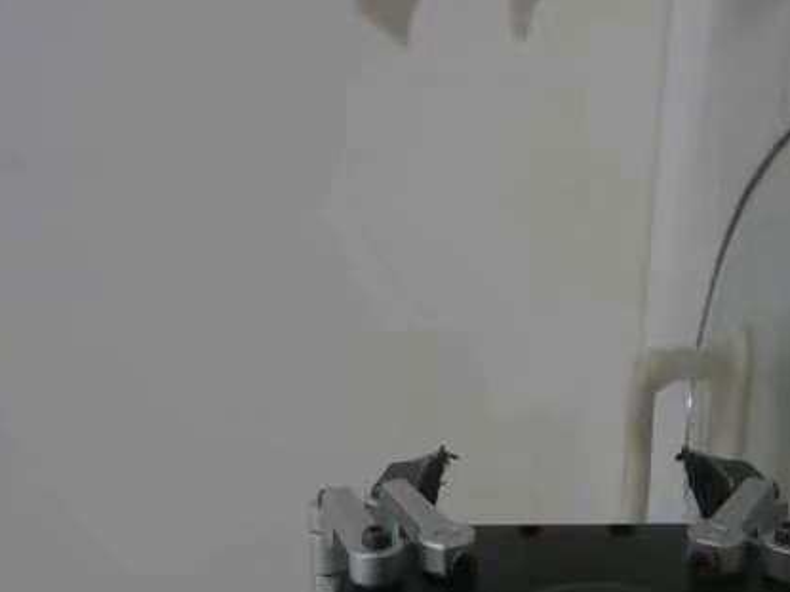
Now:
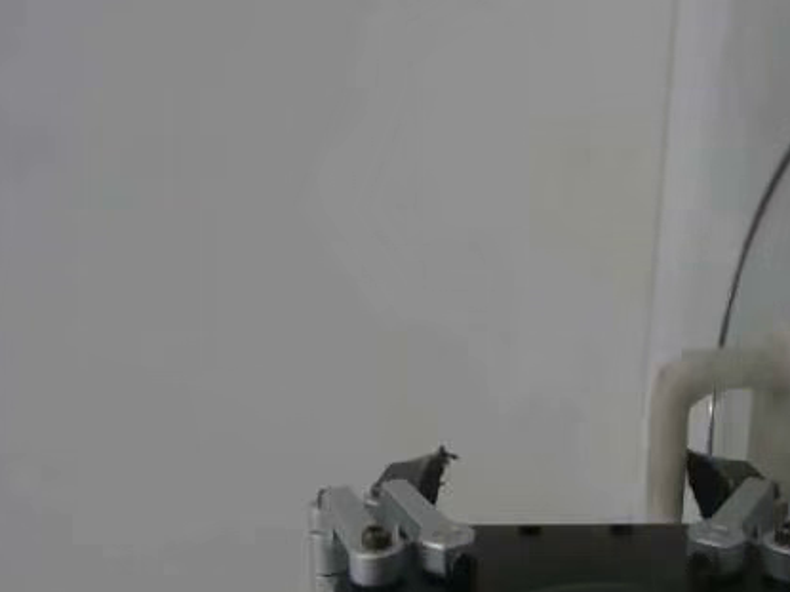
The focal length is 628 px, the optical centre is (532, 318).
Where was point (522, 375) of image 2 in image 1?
[520, 384]
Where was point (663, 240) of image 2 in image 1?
[650, 262]
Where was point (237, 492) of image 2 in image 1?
[255, 488]
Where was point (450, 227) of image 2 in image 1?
[456, 247]
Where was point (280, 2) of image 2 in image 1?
[308, 45]
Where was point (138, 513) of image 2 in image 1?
[162, 507]
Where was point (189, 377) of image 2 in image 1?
[214, 382]
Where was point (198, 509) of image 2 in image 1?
[219, 504]
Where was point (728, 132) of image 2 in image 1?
[703, 168]
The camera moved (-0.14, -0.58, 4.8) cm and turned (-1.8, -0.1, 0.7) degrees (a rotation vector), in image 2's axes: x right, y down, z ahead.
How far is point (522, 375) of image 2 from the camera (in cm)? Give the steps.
Match in image 1: (520, 384)
Lens distortion: small
With the camera's turn undone = (520, 384) rotated by (1.8, 0.1, -0.7) degrees = (522, 364)
Disparity in y = 364 − 375 = -11 px
Pixels from centre = 364 − 318 = 46 px
Depth = (focal length × move down − pixels from centre × move ahead) ÷ disparity = (628 × (-0.58) − 46 × 4.8) ÷ (-11) = (-364.24 − 220.8) ÷ (-11) = -585.04 ÷ (-11) = 53.2 cm
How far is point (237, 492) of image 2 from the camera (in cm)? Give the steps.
Match in image 1: (255, 488)
Lens distortion: small
With the camera's turn undone = (255, 488) rotated by (1.8, 0.1, -0.7) degrees = (260, 470)
Disparity in x = 260 − 237 = 23 px
Pixels from centre = 260 − 532 = -272 px
Depth = (focal length × move right − pixels from centre × move ahead) ÷ disparity = (628 × (-0.14) − (-272) × 4.8) ÷ 23 = (-87.92 − (-1305.6)) ÷ 23 = 1217.68 ÷ 23 = 52.9 cm
